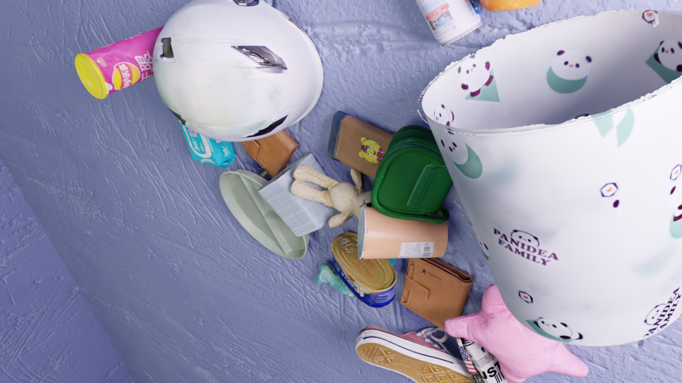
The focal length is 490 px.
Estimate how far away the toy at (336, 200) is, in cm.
77.1
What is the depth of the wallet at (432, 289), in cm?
80.6
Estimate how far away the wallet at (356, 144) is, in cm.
73.6
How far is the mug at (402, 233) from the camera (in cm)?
71.4
